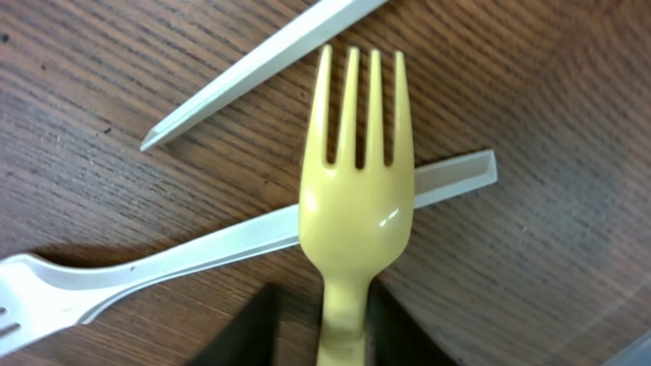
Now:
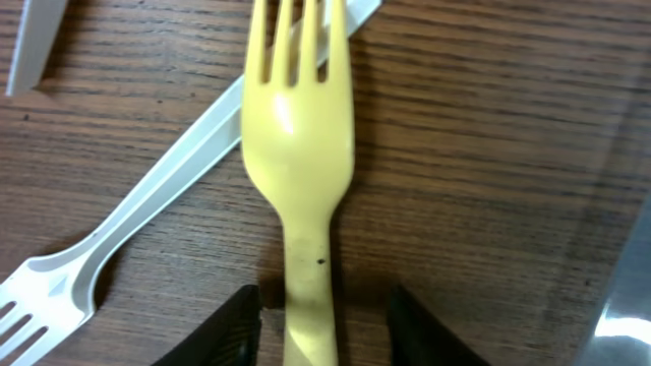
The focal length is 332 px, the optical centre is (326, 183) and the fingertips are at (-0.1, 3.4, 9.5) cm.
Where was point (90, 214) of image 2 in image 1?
[127, 239]
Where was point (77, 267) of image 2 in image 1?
[104, 294]
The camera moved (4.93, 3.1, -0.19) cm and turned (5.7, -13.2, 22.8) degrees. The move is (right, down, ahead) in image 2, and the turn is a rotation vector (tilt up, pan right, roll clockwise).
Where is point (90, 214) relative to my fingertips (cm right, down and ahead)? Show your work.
Match in image 1: (127, 239)
Lens distortion: small
Without the rotation = (127, 239) rotated by (-5.7, 13.2, -22.8) degrees = (253, 321)
Disparity in x = 253 - 90 = 163 px
Pixels from centre = 253 - 326 = -73 px
Depth = (focal length · move right - pixels from centre · move ahead) / disparity = (332 · 4.93 - (-73) · (-0.19)) / 163 = (1636.76 - 13.87) / 163 = 1622.89 / 163 = 10.0 cm
Right of the camera = (x - centre x) · depth / focal length = (90 - 326) · 10.0 / 332 = -7.1 cm
Down from the camera = (y - centre y) · depth / focal length = (214 - 183) · 10.0 / 332 = 0.9 cm
From the fingertips = (right, down, depth) - fingertips = (-7.1, 0.9, 10.0) - (-0.1, 3.4, 9.5) = (-7.0, -2.5, 0.5) cm
Would the fingertips close on that exact spot? no
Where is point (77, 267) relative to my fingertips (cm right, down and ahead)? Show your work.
Match in image 1: (104, 294)
Lens distortion: small
Without the rotation = (104, 294) rotated by (-5.7, 13.2, -22.8) degrees = (253, 378)
Disparity in x = 253 - 77 = 176 px
Pixels from centre = 253 - 326 = -73 px
Depth = (focal length · move right - pixels from centre · move ahead) / disparity = (332 · 4.93 - (-73) · (-0.19)) / 176 = (1636.76 - 13.87) / 176 = 1622.89 / 176 = 9.2 cm
Right of the camera = (x - centre x) · depth / focal length = (77 - 326) · 9.2 / 332 = -6.9 cm
Down from the camera = (y - centre y) · depth / focal length = (267 - 183) · 9.2 / 332 = 2.3 cm
From the fingertips = (right, down, depth) - fingertips = (-6.9, 2.3, 9.2) - (-0.1, 3.4, 9.5) = (-6.8, -1.1, -0.3) cm
Would the fingertips close on that exact spot? no
